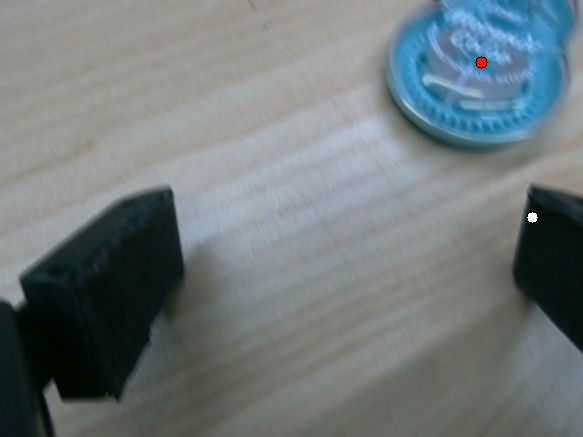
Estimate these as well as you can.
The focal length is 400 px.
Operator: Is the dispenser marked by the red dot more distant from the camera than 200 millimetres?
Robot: No.
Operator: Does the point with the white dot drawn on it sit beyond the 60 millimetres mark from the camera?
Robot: Yes.
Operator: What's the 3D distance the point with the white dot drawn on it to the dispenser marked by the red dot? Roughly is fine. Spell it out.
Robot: Forty-seven millimetres.
